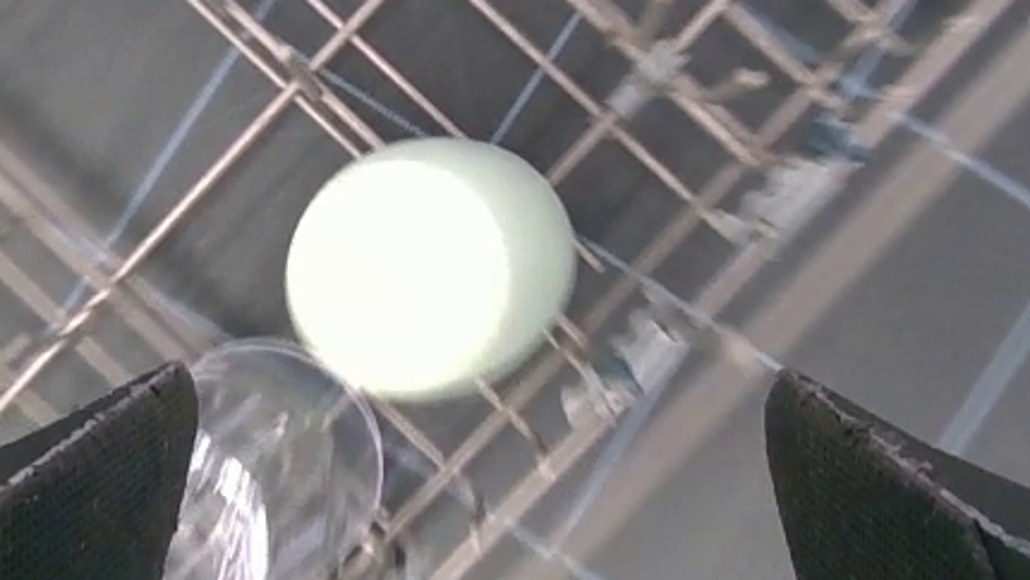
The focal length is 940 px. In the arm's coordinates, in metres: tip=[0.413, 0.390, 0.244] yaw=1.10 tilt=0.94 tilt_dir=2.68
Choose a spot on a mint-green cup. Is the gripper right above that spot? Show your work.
Mint-green cup: pixel (425, 264)
Spot straight below the gripper: (485, 372)
Error right in the image ~ -0.014 m
Error up in the image ~ 0.025 m
Image right, in the arm's axes = (cos(yaw), sin(yaw)) = (cos(1.10), sin(1.10)) = (0.454, 0.891)
Image up, in the arm's axes = (-sin(yaw), cos(yaw)) = (-0.891, 0.454)
Move = error right * image right + error up * image up = -0.014 * (0.454, 0.891) + 0.025 * (-0.891, 0.454) = (-0.029, -0.001) m
Goal = tip + move = (0.413, 0.390) + (-0.029, -0.001) = (0.384, 0.389) m
Distance to move = sqrt((-0.029)**2 + (-0.001)**2) = 0.029 m
Lined up (within 0.02 m)? 0.029 >= 0.02, so no
